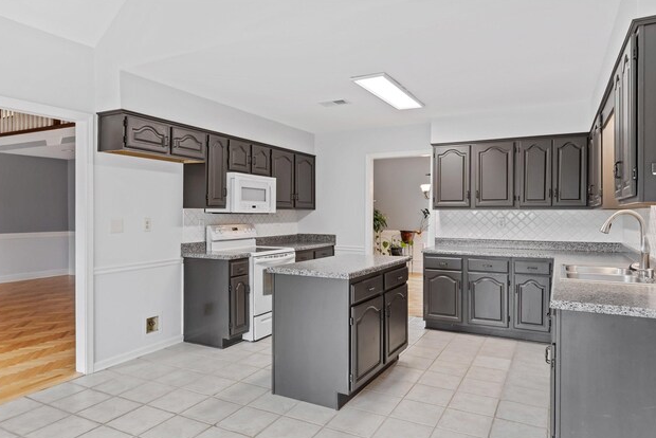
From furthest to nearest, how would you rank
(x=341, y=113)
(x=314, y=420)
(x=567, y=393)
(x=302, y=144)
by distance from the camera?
(x=302, y=144)
(x=341, y=113)
(x=314, y=420)
(x=567, y=393)

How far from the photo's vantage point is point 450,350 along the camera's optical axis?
4258 millimetres

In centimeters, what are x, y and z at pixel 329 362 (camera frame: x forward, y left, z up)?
(299, -1, -95)

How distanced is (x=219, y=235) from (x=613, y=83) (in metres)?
3.63

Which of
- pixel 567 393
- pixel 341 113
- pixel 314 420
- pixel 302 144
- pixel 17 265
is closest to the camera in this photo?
pixel 567 393

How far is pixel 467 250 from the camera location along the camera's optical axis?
16.0 feet

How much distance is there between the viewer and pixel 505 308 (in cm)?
459

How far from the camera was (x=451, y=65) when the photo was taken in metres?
3.47

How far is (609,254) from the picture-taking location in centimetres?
446

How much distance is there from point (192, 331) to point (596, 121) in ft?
13.6

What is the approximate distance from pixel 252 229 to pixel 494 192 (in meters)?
2.76

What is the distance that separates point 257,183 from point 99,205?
173 cm

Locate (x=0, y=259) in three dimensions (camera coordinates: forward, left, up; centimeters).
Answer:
(782, 570, -71)

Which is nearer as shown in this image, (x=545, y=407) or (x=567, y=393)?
(x=567, y=393)

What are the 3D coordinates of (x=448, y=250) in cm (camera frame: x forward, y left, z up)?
(483, -128, -33)

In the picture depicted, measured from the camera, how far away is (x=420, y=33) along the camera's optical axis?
2845 millimetres

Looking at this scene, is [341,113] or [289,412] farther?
[341,113]

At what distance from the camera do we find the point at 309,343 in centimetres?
307

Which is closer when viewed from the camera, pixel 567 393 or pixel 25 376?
pixel 567 393

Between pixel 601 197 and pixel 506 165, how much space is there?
144cm

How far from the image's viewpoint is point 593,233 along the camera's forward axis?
4.78 metres

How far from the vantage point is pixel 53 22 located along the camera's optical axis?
10.5 feet

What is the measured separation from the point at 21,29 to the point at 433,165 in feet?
13.4
